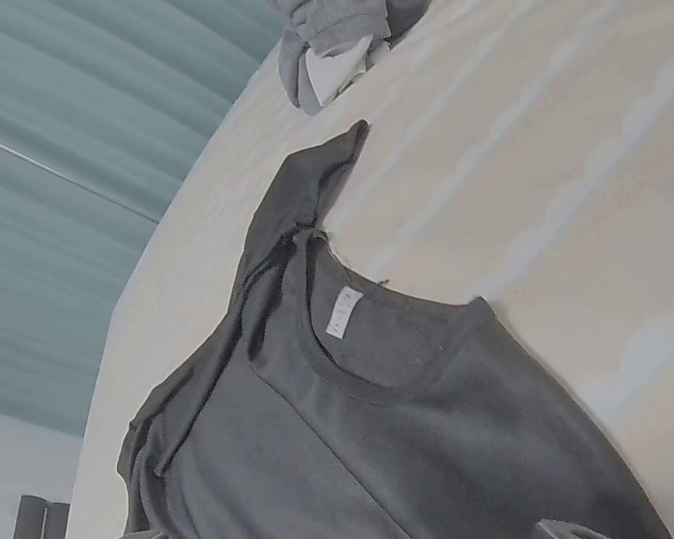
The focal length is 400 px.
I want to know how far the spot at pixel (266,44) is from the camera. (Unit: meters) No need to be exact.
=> Roughly 1.45 m from the viewpoint.
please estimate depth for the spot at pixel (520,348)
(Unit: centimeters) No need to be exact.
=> I'd estimate 15 cm.
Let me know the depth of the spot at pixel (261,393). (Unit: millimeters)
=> About 288 mm.
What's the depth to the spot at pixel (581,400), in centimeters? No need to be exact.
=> Maybe 12 cm.
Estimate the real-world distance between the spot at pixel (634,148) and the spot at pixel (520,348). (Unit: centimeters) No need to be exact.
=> Around 10 cm.
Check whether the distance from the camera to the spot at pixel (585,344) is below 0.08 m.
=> no
